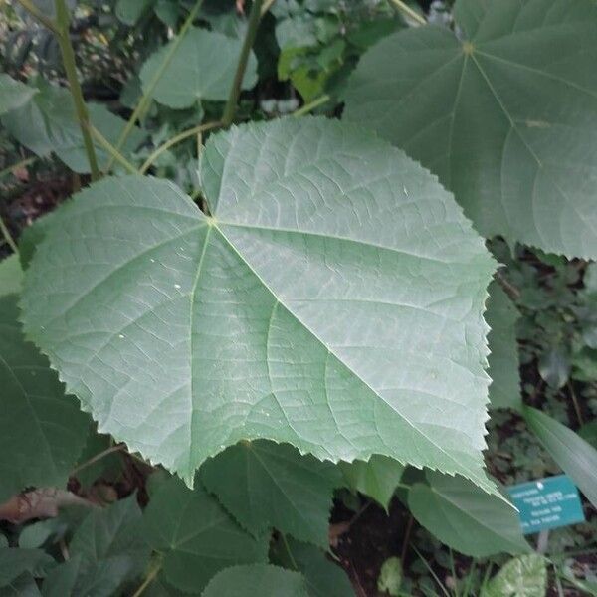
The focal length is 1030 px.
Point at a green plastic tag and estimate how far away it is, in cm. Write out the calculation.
Position in the image: (547, 503)
Edges: (513, 503), (580, 503)
Apparent size = 580 − 513 = 67 px
Actual size ≈ 9.5 cm
Distance from the camera = focal length × actual size ÷ apparent size = 1030 × 9.5 ÷ 67 = 146.0 cm
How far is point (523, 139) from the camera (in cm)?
106.2
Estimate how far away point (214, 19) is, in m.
1.500
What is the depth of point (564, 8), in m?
1.047
